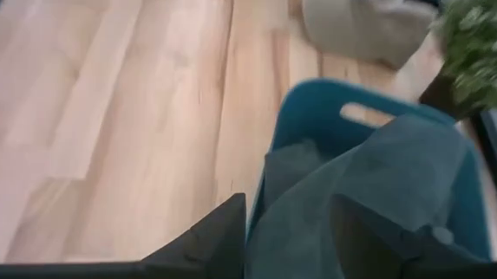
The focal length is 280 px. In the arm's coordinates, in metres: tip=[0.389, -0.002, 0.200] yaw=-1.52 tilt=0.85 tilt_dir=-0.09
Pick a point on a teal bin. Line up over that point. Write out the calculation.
Teal bin: at (311, 120)
Where the gripper would land: (251, 257)
Offset right in the picture ≈ 0.061 m
Offset up in the picture ≈ 0.139 m
Picture right, in the arm's axes = (cos(yaw), sin(yaw)) = (cos(-1.52), sin(-1.52)) = (0.051, -0.999)
Picture up, in the arm's axes = (-sin(yaw), cos(yaw)) = (0.999, 0.051)
Move = offset right · picture right + offset up · picture up = 0.061 · (0.051, -0.999) + 0.139 · (0.999, 0.051) = (0.142, -0.054) m
Target = tip + move = (0.389, -0.002) + (0.142, -0.054) = (0.531, -0.056) m
Length of the move = √(0.142² + (-0.054)²) = 0.152 m
Lined up to begin with (within 0.02 m)? 0.152 ≥ 0.02, so no
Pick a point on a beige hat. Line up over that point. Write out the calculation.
Beige hat: at (369, 29)
Where the gripper would land: (251, 257)
Offset right in the picture ≈ 0.175 m
Offset up in the picture ≈ 0.336 m
Picture right, in the arm's axes = (cos(yaw), sin(yaw)) = (cos(-1.52), sin(-1.52)) = (0.051, -0.999)
Picture up, in the arm's axes = (-sin(yaw), cos(yaw)) = (0.999, 0.051)
Move = offset right · picture right + offset up · picture up = 0.175 · (0.051, -0.999) + 0.336 · (0.999, 0.051) = (0.345, -0.158) m
Target = tip + move = (0.389, -0.002) + (0.345, -0.158) = (0.734, -0.160) m
Length of the move = √(0.345² + (-0.158)²) = 0.379 m
Lined up to begin with (within 0.02 m)? 0.379 ≥ 0.02, so no
